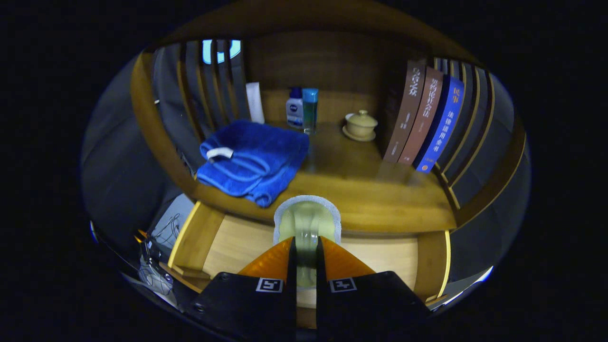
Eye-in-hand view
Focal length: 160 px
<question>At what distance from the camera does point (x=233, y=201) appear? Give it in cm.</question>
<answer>24.0 centimetres from the camera.</answer>
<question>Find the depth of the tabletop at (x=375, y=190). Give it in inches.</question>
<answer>The tabletop at (x=375, y=190) sits about 10.1 inches away.</answer>
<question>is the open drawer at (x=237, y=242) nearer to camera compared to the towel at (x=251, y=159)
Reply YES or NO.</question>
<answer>NO</answer>
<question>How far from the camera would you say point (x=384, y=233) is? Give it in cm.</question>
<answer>The camera is 20.1 centimetres from point (x=384, y=233).</answer>
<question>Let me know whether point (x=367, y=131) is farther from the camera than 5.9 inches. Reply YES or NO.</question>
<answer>YES</answer>
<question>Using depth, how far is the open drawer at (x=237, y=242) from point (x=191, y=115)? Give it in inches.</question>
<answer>12.5 inches or so.</answer>
